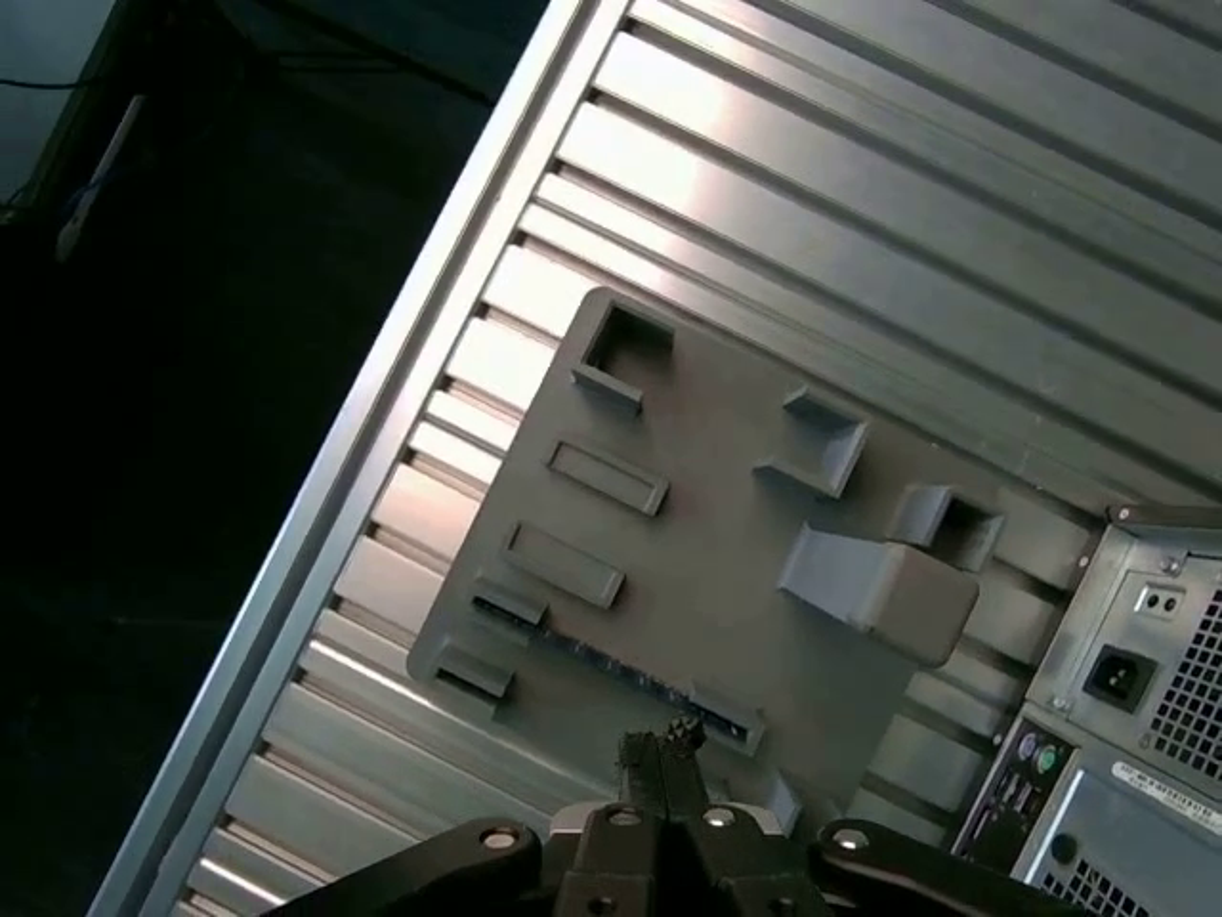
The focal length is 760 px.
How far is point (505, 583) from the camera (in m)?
0.353
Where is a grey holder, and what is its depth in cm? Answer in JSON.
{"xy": [888, 591], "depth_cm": 21.7}
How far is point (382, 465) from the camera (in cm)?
36.6
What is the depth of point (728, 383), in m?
0.357
